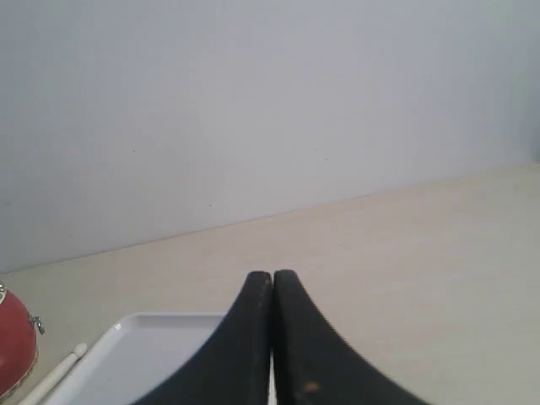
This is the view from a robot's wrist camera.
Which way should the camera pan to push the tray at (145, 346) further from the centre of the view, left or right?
Right.
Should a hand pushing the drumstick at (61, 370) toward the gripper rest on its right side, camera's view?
No.
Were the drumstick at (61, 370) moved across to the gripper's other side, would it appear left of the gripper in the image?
No.
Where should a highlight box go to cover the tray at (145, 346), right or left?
Left.
